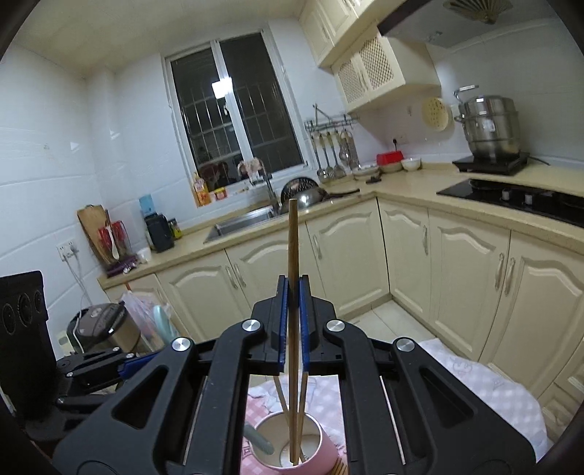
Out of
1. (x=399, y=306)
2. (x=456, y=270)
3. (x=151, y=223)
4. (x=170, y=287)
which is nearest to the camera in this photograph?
(x=456, y=270)

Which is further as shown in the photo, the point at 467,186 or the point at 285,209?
the point at 285,209

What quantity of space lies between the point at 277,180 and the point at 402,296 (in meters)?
1.181

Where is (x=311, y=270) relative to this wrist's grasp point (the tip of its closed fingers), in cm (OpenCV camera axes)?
(9.6, 20.8, 107.4)

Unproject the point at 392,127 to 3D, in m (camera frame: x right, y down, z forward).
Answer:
(0.792, -0.780, 1.572)

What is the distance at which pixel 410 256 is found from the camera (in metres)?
1.037

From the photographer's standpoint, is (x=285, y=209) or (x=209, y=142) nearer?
(x=285, y=209)

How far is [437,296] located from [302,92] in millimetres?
1628

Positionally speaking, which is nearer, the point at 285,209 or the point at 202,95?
the point at 285,209

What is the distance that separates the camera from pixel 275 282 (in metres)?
1.175

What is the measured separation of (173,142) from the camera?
139.9 centimetres

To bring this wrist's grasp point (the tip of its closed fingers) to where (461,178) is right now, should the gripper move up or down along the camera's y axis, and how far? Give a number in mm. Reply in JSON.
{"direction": "up", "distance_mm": 275}

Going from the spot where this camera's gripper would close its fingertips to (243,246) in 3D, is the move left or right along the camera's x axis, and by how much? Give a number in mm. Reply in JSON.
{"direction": "left", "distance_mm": 251}

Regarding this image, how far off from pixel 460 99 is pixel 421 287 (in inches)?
36.45

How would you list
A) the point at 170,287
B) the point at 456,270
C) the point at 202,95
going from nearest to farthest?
the point at 456,270, the point at 170,287, the point at 202,95

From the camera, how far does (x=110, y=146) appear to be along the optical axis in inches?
45.13

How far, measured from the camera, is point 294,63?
1459 mm

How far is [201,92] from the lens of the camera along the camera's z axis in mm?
1445

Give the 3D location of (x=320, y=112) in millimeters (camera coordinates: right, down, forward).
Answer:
(205, -866, 1581)

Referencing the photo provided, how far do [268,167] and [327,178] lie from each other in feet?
1.512

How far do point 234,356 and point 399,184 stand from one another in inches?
50.88

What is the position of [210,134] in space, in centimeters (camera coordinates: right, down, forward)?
(-63.8, -68.5, 153.7)

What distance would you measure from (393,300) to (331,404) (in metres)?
1.305

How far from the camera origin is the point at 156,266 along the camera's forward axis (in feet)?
3.353

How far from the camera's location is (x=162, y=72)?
1236 millimetres

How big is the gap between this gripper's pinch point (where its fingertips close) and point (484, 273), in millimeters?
805

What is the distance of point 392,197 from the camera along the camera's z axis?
1.036 m
